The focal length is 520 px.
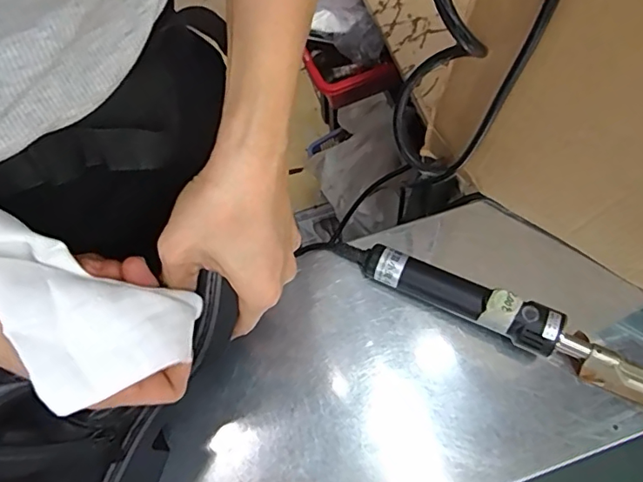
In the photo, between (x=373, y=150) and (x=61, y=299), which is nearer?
(x=61, y=299)

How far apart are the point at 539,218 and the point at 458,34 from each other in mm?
226

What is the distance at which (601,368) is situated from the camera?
0.396m

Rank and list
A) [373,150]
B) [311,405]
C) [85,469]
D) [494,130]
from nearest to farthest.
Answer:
[85,469] < [494,130] < [311,405] < [373,150]

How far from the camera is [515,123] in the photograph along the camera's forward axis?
1.200ft

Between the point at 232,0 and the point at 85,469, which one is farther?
the point at 85,469

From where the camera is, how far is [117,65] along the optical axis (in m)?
0.255

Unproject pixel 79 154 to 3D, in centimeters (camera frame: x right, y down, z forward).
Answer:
(-12.2, -4.4, 27.2)

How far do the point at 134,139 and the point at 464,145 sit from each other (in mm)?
265

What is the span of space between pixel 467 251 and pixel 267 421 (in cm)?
25.5

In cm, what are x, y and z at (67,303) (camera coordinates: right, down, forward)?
(-11.5, 2.8, 24.6)

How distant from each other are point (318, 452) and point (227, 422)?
0.075 m

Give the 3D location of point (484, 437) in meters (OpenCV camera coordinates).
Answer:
(0.129, 0.155, 0.406)

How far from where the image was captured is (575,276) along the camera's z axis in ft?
1.519

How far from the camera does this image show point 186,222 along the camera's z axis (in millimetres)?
266

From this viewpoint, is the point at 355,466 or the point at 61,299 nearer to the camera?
the point at 61,299

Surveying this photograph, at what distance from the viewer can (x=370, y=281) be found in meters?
0.445

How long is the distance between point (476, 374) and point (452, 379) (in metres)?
0.020

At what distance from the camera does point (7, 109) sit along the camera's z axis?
0.741ft

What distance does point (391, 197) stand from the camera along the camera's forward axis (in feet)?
2.742

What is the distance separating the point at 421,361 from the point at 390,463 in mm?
83

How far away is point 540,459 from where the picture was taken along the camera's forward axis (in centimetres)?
39.7

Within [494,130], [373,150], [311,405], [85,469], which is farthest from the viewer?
[373,150]
